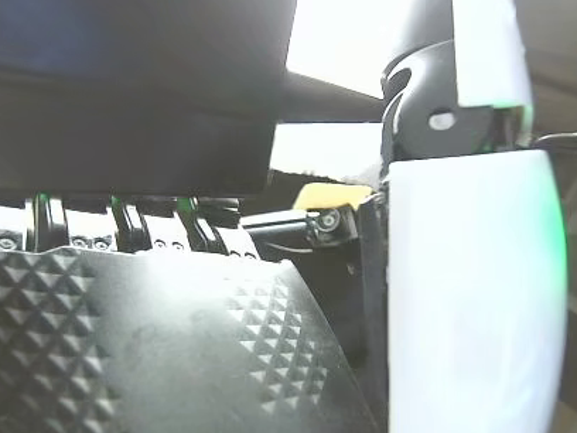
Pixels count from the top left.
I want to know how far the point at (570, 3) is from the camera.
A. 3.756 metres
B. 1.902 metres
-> B. 1.902 metres
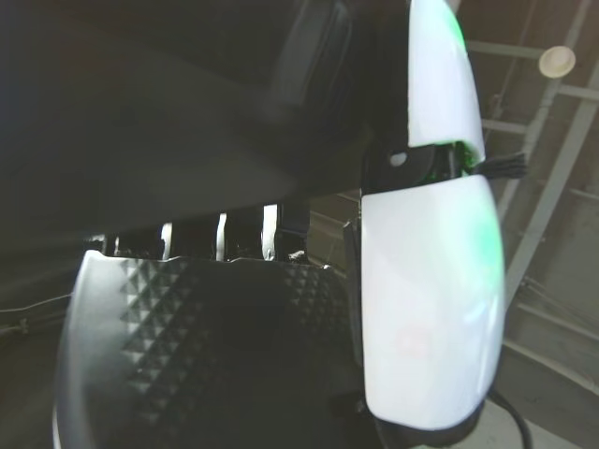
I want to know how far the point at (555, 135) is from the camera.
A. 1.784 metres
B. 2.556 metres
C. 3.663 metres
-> A. 1.784 metres
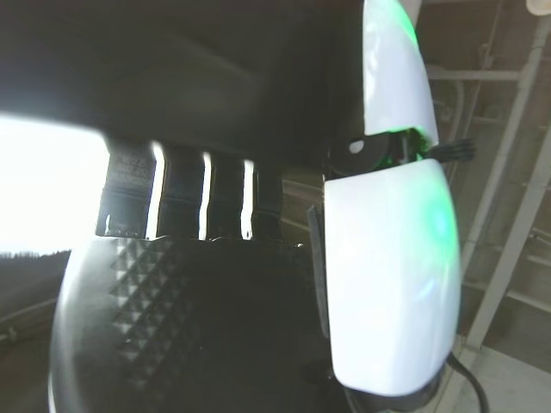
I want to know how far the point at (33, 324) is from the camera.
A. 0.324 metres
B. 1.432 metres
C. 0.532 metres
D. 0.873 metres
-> C. 0.532 metres
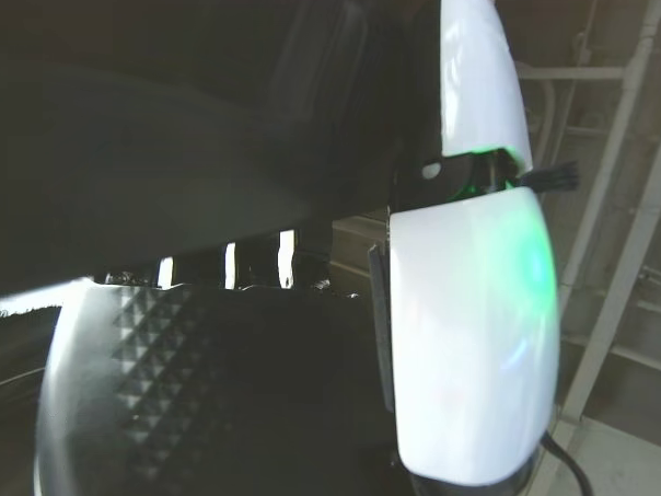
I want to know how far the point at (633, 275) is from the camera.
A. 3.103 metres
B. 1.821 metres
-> B. 1.821 metres
